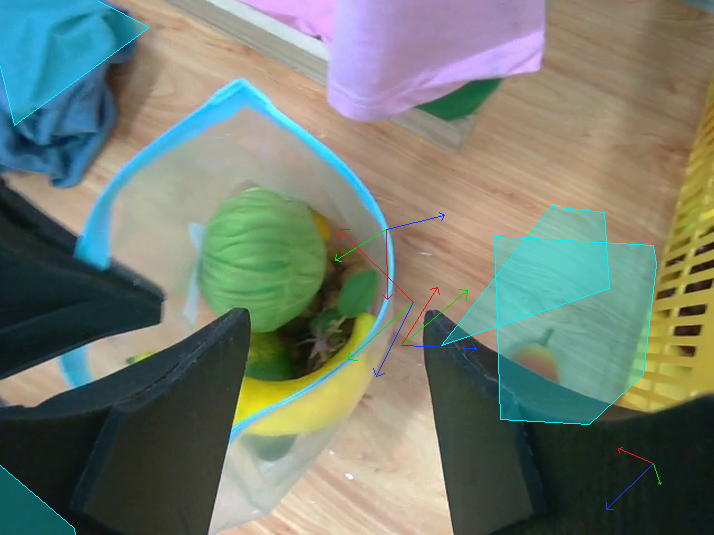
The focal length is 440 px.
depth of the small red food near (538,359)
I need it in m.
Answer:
From the viewpoint of this photo, the small red food near (538,359) is 0.364 meters away.
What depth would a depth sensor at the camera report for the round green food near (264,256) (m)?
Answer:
The camera is separated from the round green food near (264,256) by 0.257 meters.
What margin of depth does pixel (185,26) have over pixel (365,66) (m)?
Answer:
How much farther pixel (185,26) is than pixel (365,66) from the camera: 0.283 meters.
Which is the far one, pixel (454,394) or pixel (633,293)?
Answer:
Depth comparison of pixel (454,394) and pixel (633,293): the farther is pixel (633,293).
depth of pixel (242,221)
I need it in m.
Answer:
Pixel (242,221) lies at roughly 0.256 meters from the camera.
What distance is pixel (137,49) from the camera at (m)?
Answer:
The camera is separated from pixel (137,49) by 0.505 meters.
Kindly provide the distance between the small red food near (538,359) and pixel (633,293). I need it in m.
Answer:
The distance of the small red food near (538,359) from pixel (633,293) is about 0.116 meters.
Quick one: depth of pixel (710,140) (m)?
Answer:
Pixel (710,140) has a depth from the camera of 0.365 meters.
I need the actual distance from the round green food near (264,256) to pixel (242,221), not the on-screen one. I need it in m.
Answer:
Taking depth into account, the round green food near (264,256) and pixel (242,221) are 0.025 meters apart.
